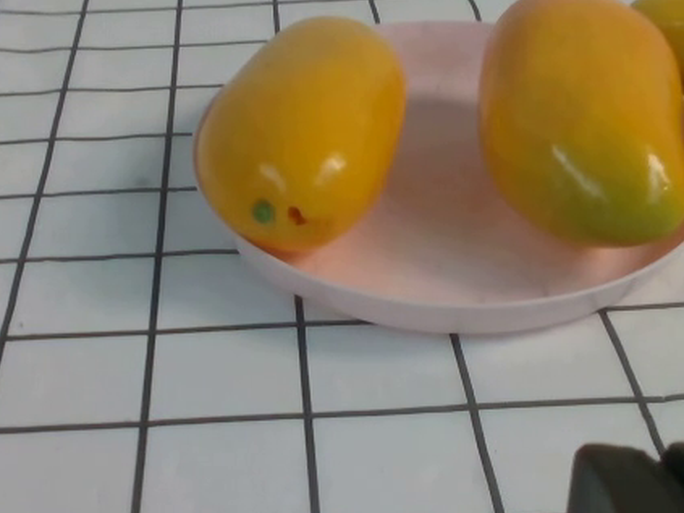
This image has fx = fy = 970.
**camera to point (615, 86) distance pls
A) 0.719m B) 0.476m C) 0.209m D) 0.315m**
D

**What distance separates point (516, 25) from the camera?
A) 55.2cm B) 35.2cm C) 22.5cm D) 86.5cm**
B

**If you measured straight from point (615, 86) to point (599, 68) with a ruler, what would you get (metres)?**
0.009m

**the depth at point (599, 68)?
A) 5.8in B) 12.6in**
B

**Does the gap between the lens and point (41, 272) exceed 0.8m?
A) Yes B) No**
B

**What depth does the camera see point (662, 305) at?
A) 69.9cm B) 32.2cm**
B

